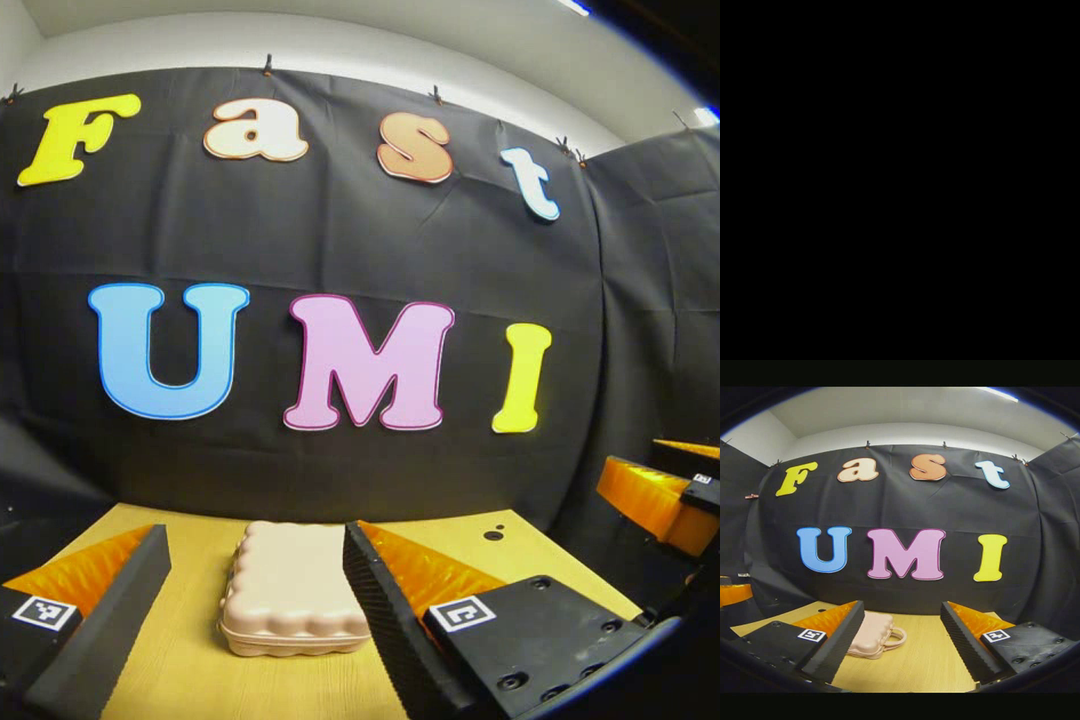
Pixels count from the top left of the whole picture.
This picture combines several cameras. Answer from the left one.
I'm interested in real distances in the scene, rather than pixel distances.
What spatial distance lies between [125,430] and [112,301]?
329 millimetres

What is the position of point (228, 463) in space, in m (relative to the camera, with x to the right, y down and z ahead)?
(-0.282, 0.267, 0.749)

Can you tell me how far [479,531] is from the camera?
865 millimetres

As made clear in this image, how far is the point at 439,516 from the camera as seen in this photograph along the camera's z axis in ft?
2.976

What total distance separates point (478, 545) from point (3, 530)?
120.3 cm

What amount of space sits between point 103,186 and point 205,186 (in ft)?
0.789

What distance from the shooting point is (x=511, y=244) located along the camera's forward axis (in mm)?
876

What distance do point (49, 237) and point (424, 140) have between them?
992mm

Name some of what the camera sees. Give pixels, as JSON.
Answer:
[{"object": "table", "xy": [235, 697]}]

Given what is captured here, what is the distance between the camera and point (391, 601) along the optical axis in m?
0.086

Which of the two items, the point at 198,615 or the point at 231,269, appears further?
the point at 231,269

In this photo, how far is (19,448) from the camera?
569 mm

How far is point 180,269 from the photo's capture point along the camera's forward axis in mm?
658

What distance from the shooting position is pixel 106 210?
1.925 feet

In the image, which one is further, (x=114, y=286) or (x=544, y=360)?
(x=544, y=360)

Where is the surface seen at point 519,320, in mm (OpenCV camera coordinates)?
(415, -110, 874)

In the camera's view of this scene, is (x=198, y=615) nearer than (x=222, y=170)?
Yes

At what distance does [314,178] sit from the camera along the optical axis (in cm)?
74.4
